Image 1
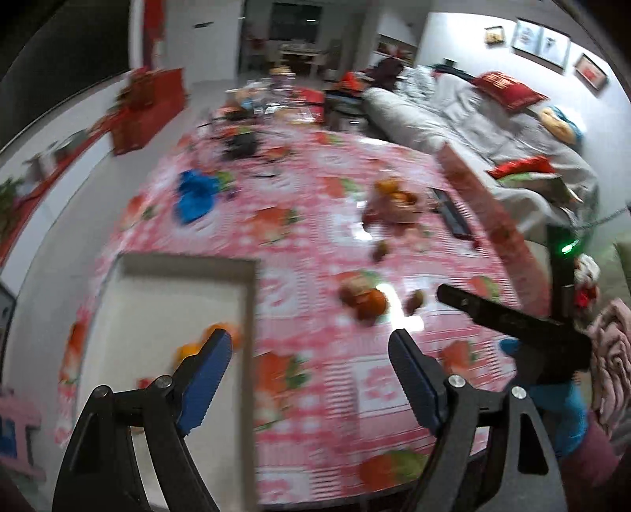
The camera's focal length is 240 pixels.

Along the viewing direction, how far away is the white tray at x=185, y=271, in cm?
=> 27.9
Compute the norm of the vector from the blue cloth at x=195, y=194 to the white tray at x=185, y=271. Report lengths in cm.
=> 16.2
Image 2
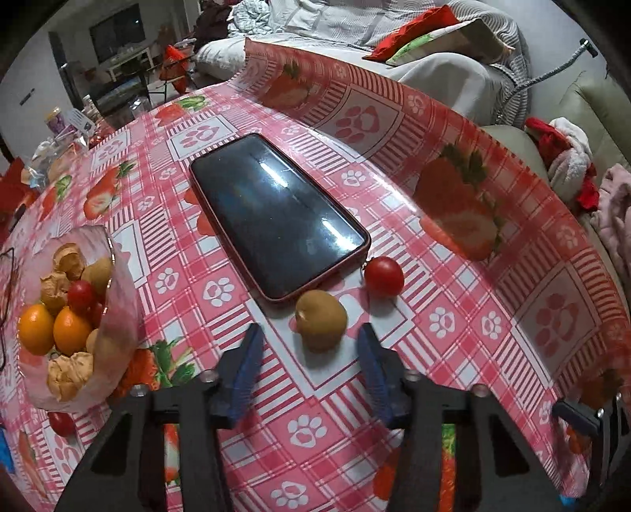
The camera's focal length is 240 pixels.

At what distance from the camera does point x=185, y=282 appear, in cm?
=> 13.7
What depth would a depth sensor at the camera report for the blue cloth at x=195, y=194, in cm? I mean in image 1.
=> 36.9
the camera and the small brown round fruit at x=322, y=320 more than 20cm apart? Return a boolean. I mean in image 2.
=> False
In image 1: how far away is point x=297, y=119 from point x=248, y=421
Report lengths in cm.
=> 93.9
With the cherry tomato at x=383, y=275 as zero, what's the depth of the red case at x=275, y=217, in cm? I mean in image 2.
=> 2.8
